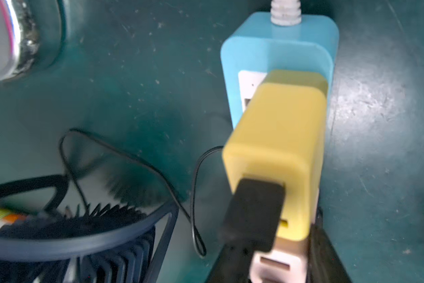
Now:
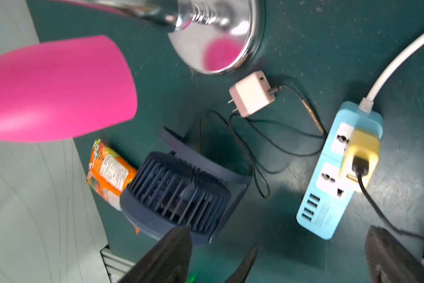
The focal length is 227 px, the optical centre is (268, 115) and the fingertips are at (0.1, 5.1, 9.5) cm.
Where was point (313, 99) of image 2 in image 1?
[196, 53]
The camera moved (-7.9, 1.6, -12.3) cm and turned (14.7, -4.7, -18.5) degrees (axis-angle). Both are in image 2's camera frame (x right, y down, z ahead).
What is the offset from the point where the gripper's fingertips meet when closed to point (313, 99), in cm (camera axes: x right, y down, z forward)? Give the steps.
Same point in image 1: (196, 53)
Lens distortion: small
Without the rotation = (196, 53) rotated by (-14.7, 4.7, 18.5) degrees = (231, 97)
Parallax in x = 231 - 313 = -82 px
Pixels from centre = 231 - 268 = -37 px
Depth = (focal length × move right - pixels from centre × move ahead) / parallax = (227 × (-7.9) - (-37) × (-12.3)) / (-82) = (-1793.3 - 455.1) / (-82) = -2248.4 / (-82) = 27.4 cm
Right of the camera ≈ 5.4 cm
Down from the camera ≈ -1.7 cm
Offset = (right, down, depth) - fingertips = (5.4, -1.7, 27.4) - (0.1, 5.1, 9.5) = (5.3, -6.8, 17.9) cm
Between the fingers? no
